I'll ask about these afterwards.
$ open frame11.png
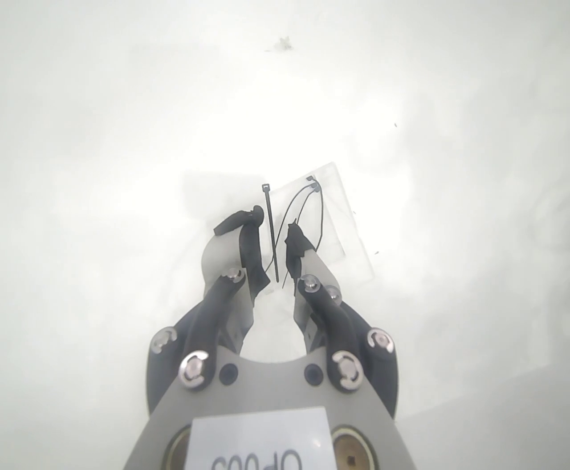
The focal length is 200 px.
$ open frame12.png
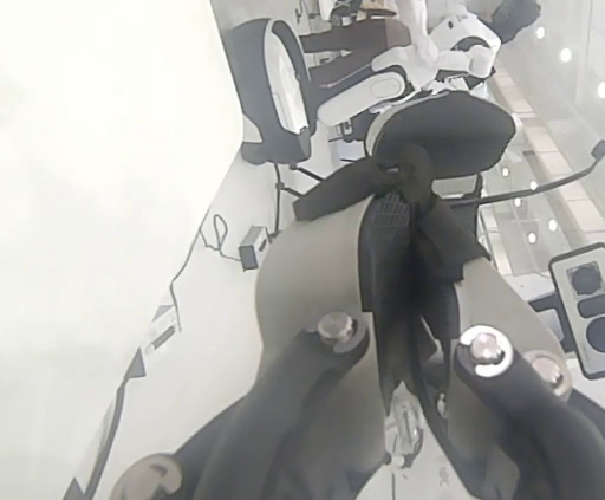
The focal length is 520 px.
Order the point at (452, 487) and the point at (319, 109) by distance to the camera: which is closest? the point at (452, 487)
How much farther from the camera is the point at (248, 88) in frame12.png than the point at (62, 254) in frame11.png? 231.7 cm
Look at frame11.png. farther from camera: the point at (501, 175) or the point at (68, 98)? the point at (501, 175)
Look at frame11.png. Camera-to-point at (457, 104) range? 16.6 cm
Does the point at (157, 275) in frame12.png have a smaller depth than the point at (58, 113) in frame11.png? no
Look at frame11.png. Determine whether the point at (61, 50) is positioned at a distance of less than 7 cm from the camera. no
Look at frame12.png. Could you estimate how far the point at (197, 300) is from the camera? 223.9 cm
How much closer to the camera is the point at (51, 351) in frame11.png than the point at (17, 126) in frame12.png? 22.0 cm
